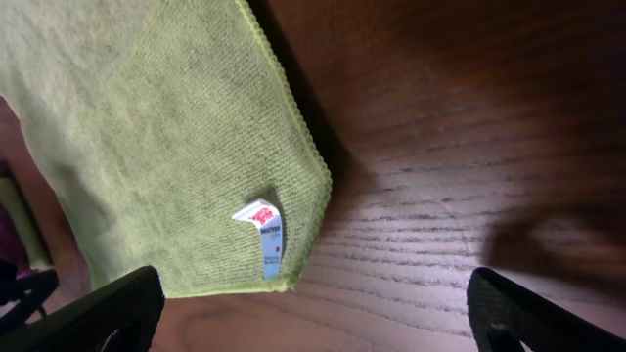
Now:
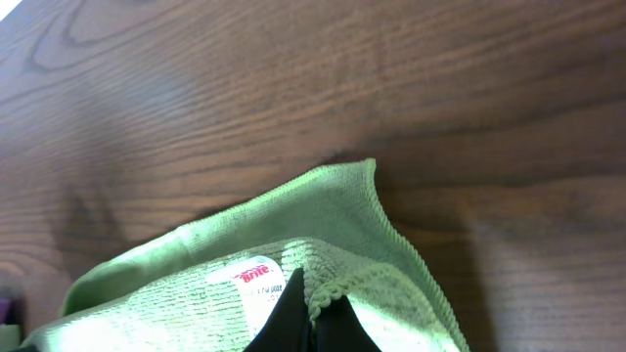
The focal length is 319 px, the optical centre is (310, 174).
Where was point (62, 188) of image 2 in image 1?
out of view
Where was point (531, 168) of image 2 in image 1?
out of view
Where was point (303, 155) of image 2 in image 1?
out of view
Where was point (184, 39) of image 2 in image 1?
out of view
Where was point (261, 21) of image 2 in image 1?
out of view
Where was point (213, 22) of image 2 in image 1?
out of view
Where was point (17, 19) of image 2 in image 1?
out of view
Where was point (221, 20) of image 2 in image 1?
out of view
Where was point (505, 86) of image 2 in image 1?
out of view
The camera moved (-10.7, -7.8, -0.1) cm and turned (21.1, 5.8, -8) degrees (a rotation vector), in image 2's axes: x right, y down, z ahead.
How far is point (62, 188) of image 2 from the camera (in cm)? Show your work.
Match in image 1: out of view, so can't triangulate
Estimated depth ~ 32.1 cm
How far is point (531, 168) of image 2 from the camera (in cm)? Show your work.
Match in image 1: out of view, so can't triangulate
Estimated depth ~ 13.1 cm
